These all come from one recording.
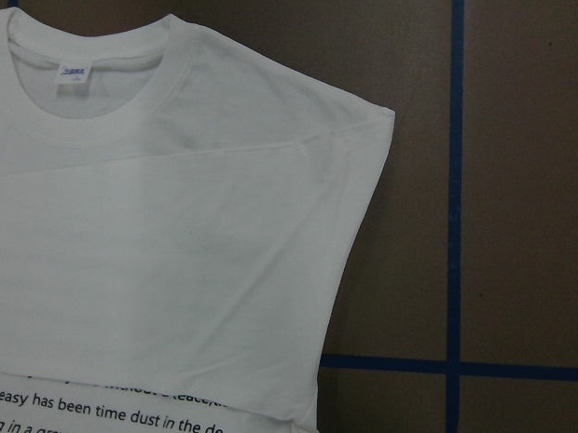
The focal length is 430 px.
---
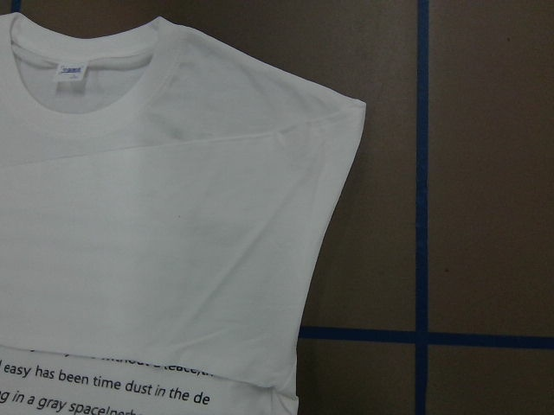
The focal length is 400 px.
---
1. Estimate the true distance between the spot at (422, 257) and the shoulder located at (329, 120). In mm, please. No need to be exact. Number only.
145
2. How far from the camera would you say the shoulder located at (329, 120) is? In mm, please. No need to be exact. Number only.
360
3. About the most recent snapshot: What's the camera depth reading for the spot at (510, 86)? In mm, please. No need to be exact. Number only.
353
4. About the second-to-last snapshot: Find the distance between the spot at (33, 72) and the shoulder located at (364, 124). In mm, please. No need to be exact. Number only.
298
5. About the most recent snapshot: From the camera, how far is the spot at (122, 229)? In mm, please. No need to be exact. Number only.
363
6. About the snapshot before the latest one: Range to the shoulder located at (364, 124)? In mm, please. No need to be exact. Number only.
357
